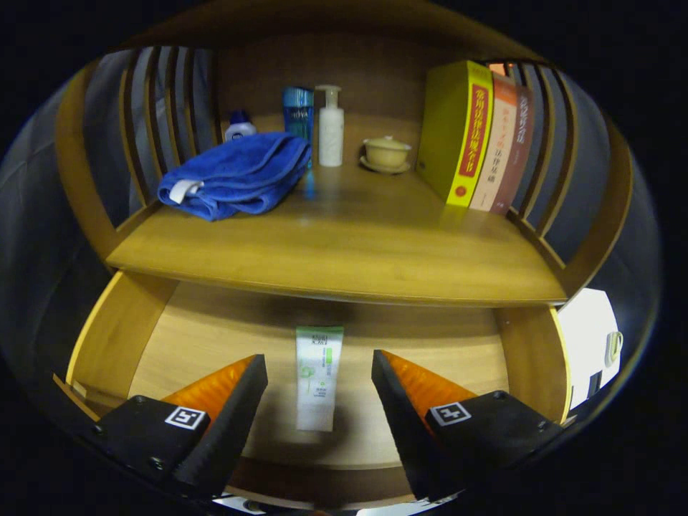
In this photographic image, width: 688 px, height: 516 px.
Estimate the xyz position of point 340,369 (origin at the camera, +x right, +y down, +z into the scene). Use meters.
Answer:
(-0.001, 0.139, 0.224)

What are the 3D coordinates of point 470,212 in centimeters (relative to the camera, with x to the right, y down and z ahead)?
(19.0, -7.7, 30.1)

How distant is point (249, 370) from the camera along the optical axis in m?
0.111

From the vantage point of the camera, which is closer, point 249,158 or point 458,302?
point 458,302

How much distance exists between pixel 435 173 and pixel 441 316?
265 millimetres

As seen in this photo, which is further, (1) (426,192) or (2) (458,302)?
(1) (426,192)

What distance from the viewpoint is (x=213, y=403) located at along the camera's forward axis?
0.071 m

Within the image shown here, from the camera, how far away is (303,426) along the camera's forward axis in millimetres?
165

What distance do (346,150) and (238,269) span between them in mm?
393

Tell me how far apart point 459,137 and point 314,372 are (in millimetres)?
391

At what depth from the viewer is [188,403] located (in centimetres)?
6.4

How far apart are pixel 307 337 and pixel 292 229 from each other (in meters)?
0.137

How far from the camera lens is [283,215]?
0.248 meters

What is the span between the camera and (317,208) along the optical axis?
0.866 feet

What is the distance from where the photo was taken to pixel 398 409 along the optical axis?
84 mm

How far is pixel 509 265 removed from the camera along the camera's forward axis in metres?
0.202

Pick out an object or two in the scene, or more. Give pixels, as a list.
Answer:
- tube (317, 376)
- honey-tan wooden drawer (105, 337)

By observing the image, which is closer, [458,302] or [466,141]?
[458,302]
